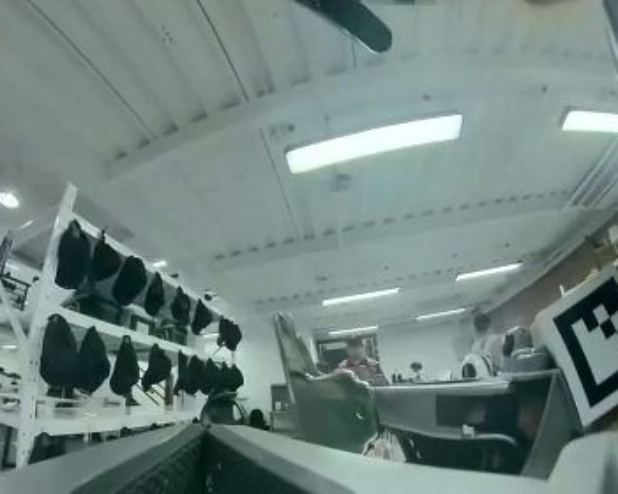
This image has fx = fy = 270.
How far away does the point at (x=304, y=189) sit from the point where this was shot? Give it in m. No need to be exact.
Answer: 2.8 m
closer to camera: the point at (x=412, y=284) or the point at (x=177, y=300)?
Answer: the point at (x=177, y=300)
How do the point at (x=191, y=200) and the point at (x=211, y=270) compare, which is closer to the camera?
Answer: the point at (x=191, y=200)
Nearer to camera: the point at (x=30, y=126), or the point at (x=348, y=300)?
Answer: the point at (x=30, y=126)
Give the 3D distance separating the point at (x=304, y=189) and the point at (x=348, y=300). Give it in m. No need to be exact.
Answer: 3.0 m
Tell me how far it is between the point at (x=211, y=270) and the point at (x=177, y=300). Give it in m. No need to be exact.
Answer: 2.2 m
